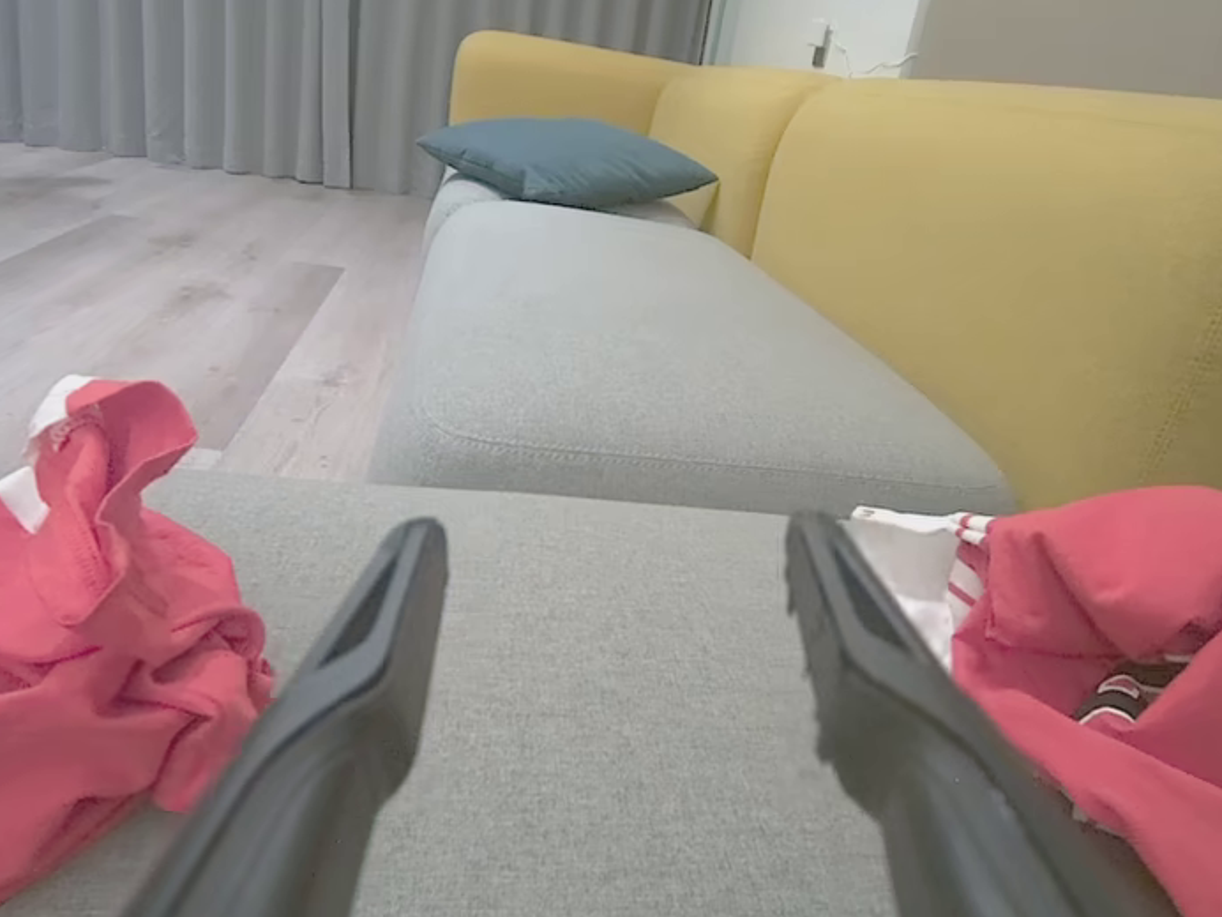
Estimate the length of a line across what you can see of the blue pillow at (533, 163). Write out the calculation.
Physical span ~ 53.8 cm
Opposite edges: (444, 163), (698, 163)
Span in pixels = 698 - 444 = 254 px
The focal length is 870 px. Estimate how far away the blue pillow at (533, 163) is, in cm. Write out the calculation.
Distance = focal length * physical span / span in pixels = 870 * 53.8 / 254 = 184.3 cm
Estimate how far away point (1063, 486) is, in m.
0.765
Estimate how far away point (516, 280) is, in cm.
100.8
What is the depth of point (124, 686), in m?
0.233
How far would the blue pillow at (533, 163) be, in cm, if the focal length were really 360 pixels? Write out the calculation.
Distance = focal length * physical span / span in pixels = 360 * 53.8 / 254 = 76.3 cm
